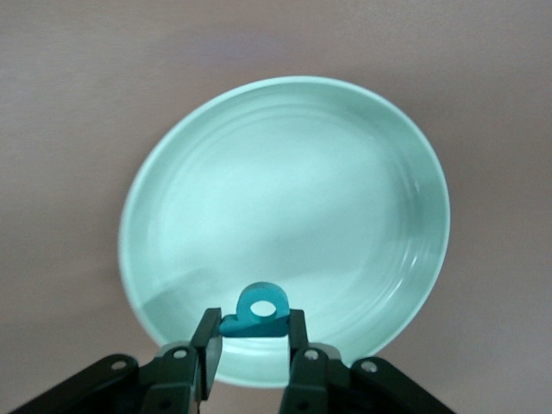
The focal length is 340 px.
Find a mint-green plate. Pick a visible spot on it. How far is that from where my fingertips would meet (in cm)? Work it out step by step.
Where the fingertips would meet: pixel (256, 329), depth: about 16.4 cm
Mint-green plate: pixel (296, 183), depth: about 20.9 cm
Forward = object depth - fingertip depth = 20.9 - 16.4 = 4.5 cm
Right of the fingertips: about 2.2 cm
Down from the fingertips: about -7.5 cm
Straight-line distance = sqrt(forward^2 + right^2 + down^2) = sqrt(4.5^2 + 2.2^2 + (-7.5)^2) = 9.0 cm
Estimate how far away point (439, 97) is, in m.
0.215
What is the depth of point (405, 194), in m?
0.219
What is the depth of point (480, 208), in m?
0.246
